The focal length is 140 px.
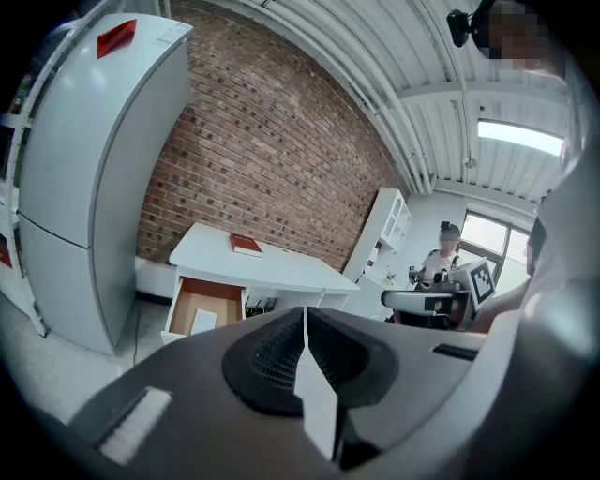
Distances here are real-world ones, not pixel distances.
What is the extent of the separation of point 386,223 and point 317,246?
0.920 meters

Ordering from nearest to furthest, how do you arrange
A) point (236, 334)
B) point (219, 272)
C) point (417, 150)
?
point (236, 334) → point (219, 272) → point (417, 150)

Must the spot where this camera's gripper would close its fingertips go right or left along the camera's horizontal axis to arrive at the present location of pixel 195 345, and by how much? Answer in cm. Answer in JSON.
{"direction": "left", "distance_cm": 5.7}

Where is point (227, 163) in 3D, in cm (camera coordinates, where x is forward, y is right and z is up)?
(85.8, -53.0, 53.0)

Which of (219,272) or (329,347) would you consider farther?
(219,272)

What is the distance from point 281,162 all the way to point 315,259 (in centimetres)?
97.4

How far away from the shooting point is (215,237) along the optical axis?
0.784 m

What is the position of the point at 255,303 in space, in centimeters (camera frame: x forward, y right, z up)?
(125.2, -45.3, -61.9)

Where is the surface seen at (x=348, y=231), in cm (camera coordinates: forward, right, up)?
(175.3, 57.9, 9.9)

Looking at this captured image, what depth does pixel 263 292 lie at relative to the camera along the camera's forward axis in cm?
119.8

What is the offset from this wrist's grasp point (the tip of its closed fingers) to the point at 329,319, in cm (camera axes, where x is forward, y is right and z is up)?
(-1.7, 1.1, -0.4)

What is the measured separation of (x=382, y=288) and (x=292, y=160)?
5.248 feet

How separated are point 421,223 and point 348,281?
2.153 m

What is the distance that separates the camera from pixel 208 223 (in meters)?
0.920

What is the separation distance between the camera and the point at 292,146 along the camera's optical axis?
105.8 cm

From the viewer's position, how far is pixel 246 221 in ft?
3.503

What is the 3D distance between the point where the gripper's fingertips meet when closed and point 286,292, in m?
1.254

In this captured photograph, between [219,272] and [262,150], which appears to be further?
[262,150]

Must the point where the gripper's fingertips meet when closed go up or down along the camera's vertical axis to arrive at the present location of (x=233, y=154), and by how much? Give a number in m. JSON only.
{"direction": "up", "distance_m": 0.655}

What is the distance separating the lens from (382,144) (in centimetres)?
163.3

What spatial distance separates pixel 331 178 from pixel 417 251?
204.7 cm

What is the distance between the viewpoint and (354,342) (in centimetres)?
6.0

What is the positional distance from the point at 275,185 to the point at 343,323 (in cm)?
115.4

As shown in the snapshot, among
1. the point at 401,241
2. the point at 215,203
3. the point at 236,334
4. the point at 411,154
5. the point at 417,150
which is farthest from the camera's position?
the point at 401,241

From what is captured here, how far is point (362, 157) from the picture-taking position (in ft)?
4.911

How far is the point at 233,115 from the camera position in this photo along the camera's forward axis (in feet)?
2.475

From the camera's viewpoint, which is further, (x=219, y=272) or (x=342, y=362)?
(x=219, y=272)
